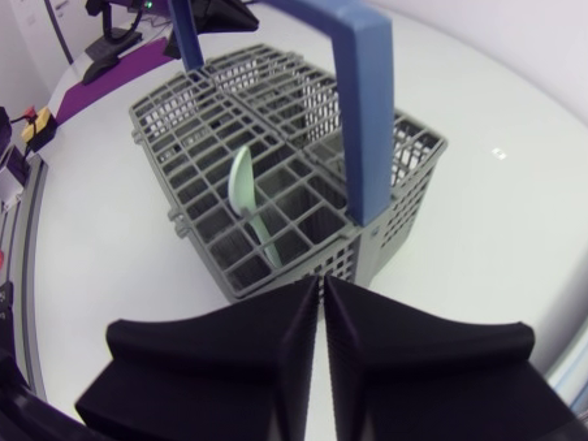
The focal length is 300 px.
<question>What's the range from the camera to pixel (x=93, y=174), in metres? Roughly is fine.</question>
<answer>0.37 metres.</answer>
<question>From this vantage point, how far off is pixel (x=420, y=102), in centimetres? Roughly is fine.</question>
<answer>36 centimetres.</answer>
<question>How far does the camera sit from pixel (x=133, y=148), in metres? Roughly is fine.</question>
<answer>0.39 metres.</answer>
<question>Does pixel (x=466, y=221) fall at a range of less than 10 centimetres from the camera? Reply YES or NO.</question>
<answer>NO.</answer>
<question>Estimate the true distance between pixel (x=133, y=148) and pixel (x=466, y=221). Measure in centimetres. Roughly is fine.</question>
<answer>44 centimetres.</answer>
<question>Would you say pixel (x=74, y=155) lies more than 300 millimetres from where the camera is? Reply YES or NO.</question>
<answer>YES.</answer>
